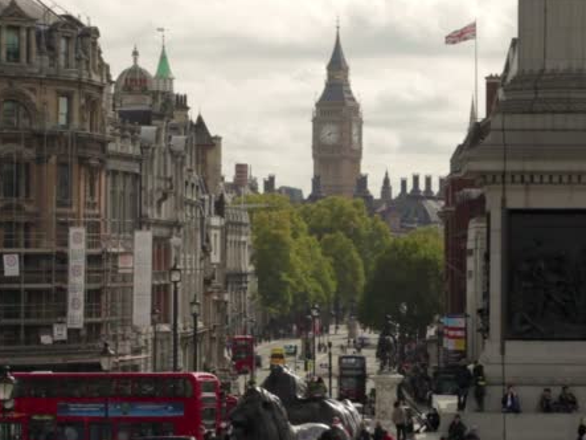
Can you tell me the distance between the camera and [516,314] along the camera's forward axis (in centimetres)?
6638

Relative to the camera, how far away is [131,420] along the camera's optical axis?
79184mm

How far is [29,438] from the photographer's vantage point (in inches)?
3102

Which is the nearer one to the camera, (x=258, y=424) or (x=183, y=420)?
(x=258, y=424)

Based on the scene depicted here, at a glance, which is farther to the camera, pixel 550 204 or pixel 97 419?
pixel 97 419

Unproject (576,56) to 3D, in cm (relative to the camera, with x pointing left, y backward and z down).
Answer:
(-635, -6749, -366)

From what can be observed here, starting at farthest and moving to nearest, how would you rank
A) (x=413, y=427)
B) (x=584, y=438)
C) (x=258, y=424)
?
(x=413, y=427) → (x=584, y=438) → (x=258, y=424)

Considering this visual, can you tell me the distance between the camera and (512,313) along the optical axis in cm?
6638

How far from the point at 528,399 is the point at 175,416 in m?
15.6

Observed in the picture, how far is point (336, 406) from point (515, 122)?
821 cm

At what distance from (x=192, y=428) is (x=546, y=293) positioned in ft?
51.3

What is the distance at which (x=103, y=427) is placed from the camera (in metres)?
79.3

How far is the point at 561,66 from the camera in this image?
222 ft

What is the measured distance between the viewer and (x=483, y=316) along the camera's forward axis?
68.8 meters

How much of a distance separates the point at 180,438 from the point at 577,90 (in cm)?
1247

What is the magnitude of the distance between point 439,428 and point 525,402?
2.23 m

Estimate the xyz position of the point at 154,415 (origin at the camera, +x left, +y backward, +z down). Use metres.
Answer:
(3.65, -79.24, 5.13)

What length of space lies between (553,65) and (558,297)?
5.31 metres

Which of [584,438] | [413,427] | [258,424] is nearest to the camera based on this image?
[258,424]

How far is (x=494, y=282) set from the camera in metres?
66.4

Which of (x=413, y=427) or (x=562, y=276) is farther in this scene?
(x=413, y=427)

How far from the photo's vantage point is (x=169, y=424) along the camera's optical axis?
259ft

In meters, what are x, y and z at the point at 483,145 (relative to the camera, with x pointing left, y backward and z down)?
(-4.21, -66.51, -1.65)
